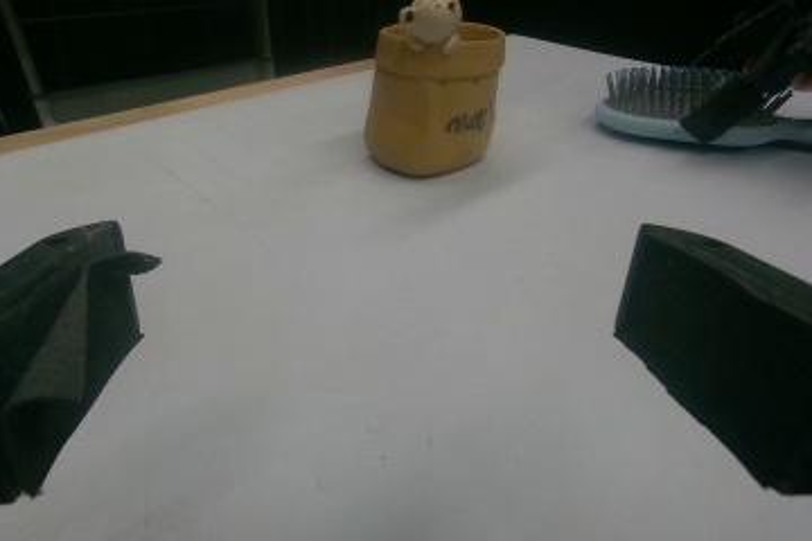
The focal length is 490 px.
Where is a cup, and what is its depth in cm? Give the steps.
Position in the image: (431, 107)
Endpoints: (373, 80), (494, 97)
Size in pixels = √((494 - 373)² + (97 - 80)²) = 122 px
Physical size ≈ 10.0 cm
Distance = focal length × physical size / size in pixels = 490 × 10.0 / 122 = 40.2 cm
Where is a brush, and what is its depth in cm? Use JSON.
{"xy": [664, 95], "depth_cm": 50.6}
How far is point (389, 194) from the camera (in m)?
0.40
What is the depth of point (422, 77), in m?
0.37
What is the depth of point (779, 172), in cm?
42.7
